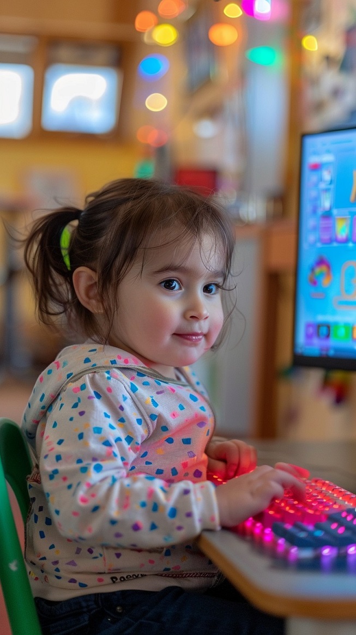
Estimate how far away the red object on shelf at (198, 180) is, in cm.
339.4
